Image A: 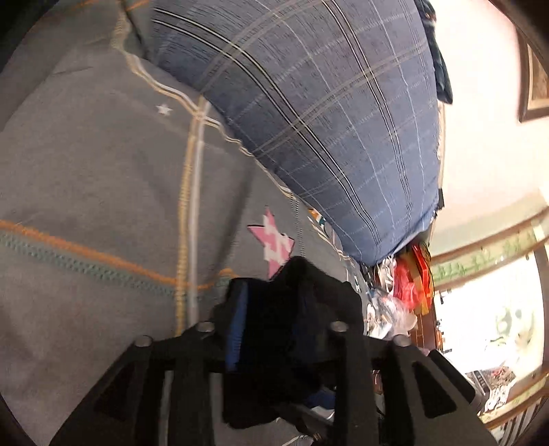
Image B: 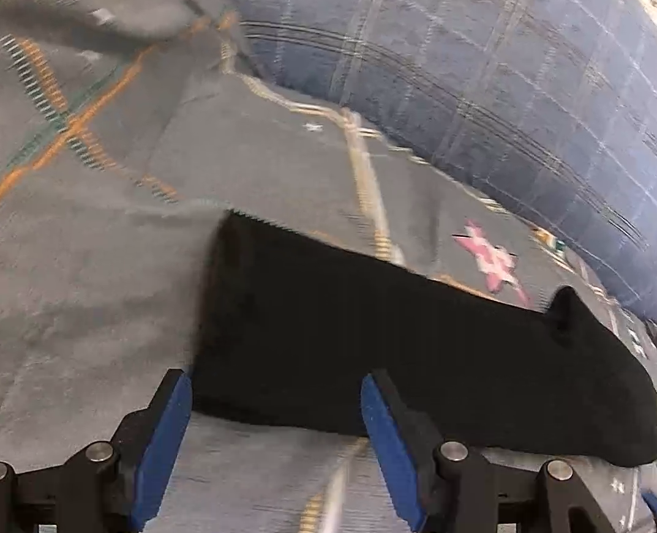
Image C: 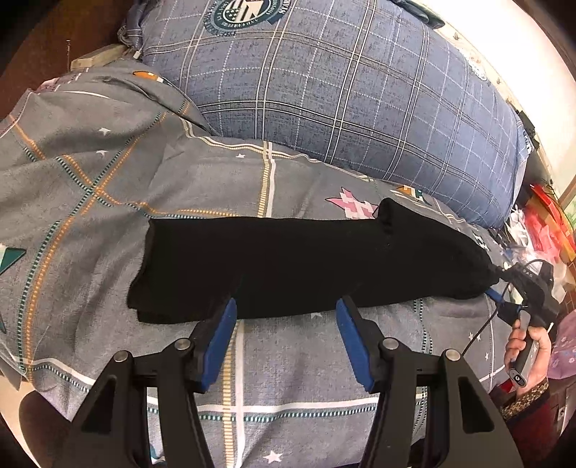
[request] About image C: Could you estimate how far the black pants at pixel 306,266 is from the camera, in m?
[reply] 0.220
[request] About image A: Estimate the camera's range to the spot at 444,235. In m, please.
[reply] 1.320
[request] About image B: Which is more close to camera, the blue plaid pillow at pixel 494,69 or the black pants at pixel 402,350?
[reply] black pants
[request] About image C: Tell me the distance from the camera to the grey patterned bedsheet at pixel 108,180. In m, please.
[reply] 0.189
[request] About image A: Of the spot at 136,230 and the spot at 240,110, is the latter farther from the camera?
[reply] yes
